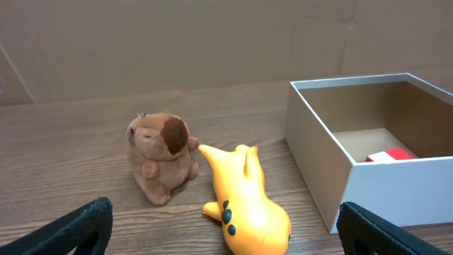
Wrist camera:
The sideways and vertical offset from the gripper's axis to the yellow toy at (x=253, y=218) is 2.4 centimeters right and 8.7 centimeters down.
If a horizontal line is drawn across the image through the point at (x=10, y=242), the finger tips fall above it.
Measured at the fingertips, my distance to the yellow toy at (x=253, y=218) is 11.7 centimeters.
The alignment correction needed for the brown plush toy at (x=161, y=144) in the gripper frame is 7.4 centimeters left and 5.7 centimeters down.
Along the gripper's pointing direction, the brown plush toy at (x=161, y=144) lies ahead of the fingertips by 15.2 centimeters.
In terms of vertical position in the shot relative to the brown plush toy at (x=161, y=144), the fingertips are further down.
